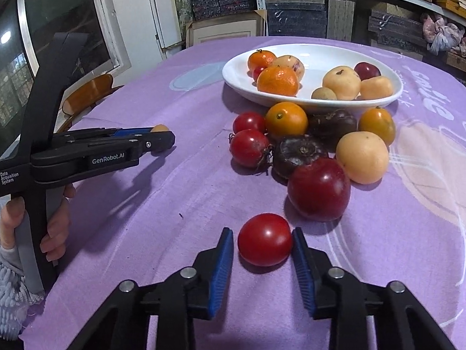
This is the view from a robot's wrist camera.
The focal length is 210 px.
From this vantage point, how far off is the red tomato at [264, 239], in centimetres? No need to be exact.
11 centimetres from the camera.
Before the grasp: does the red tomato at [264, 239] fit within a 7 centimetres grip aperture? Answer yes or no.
yes
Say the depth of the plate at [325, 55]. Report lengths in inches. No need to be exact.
Around 13 inches.
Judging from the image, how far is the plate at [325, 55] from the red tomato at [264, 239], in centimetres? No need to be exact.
Roughly 36 centimetres in a straight line.
